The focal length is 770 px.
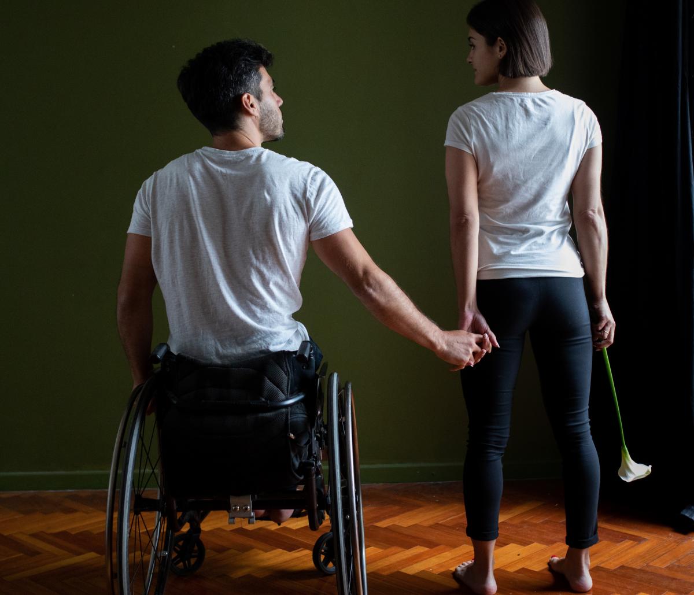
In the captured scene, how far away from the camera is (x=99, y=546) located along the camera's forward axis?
7.91 ft

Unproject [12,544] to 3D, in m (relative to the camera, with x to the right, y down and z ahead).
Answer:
(-1.06, 0.78, 2.42)

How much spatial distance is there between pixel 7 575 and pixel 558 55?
2.60 meters

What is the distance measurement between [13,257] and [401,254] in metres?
1.48

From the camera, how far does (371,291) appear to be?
165 cm

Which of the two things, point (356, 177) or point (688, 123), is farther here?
point (356, 177)

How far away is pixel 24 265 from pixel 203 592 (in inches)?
59.8

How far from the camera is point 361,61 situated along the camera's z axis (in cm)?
292

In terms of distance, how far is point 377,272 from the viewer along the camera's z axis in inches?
65.0

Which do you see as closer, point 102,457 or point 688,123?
point 688,123

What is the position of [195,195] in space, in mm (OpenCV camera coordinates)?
(-312, -210, 1576)

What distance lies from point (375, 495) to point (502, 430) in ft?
3.70

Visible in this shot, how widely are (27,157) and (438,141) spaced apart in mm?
1556

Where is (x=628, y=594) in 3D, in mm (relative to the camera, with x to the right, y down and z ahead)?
(718, 759, 1958)

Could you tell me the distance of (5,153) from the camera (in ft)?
9.45

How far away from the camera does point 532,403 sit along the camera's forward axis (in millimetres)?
3082

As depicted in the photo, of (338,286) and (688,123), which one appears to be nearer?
(688,123)

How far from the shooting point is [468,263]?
1.85 m

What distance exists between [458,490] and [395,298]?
153 cm

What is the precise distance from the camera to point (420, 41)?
2928 millimetres

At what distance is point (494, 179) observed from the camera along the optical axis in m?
1.84

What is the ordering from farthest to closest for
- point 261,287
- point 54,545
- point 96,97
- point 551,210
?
point 96,97 > point 54,545 > point 551,210 > point 261,287

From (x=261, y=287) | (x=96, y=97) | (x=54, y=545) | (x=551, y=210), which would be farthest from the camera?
(x=96, y=97)
